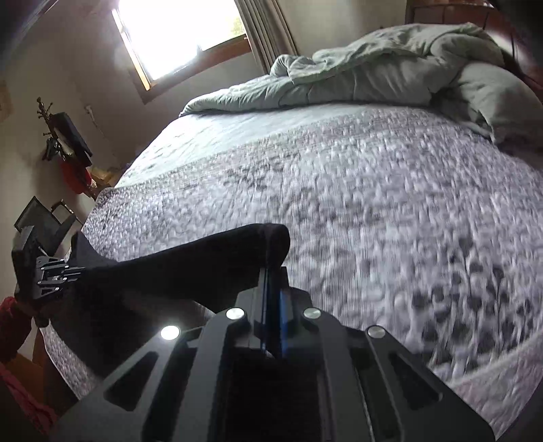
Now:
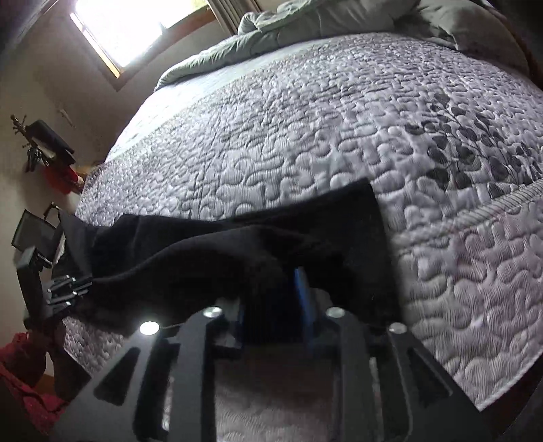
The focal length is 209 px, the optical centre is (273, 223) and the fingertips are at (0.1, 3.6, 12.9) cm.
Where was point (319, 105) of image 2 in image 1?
[336, 233]
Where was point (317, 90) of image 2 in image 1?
[338, 204]
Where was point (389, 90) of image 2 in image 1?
[413, 227]
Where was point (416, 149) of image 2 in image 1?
[413, 330]
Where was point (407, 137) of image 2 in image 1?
[410, 313]
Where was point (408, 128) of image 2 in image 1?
[416, 296]
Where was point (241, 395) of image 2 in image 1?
out of view
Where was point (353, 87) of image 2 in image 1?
[377, 211]
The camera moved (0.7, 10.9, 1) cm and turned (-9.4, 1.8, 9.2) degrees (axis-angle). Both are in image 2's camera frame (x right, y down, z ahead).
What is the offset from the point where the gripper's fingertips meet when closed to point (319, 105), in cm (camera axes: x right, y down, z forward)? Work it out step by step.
In image 1: (336, 233)
Lens distortion: too large to triangulate
Depth by eye: about 22.1 cm
Right of the camera: about 5.6 cm
Down from the camera: about -14.4 cm
From the fingertips = (right, down, depth) - fingertips = (5.6, -14.4, 22.1) - (0.1, 3.6, 12.9) = (5.5, -18.0, 9.2) cm
Between the fingers? no
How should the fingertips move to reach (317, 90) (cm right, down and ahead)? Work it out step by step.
In image 1: (338, 204)
Lens distortion: too large to triangulate
Depth by eye: about 24.4 cm
Right of the camera: about 6.2 cm
Down from the camera: about -18.5 cm
From the fingertips = (right, down, depth) - fingertips = (6.2, -18.5, 24.4) - (0.1, 3.6, 12.9) = (6.1, -22.1, 11.5) cm
Between the fingers? no
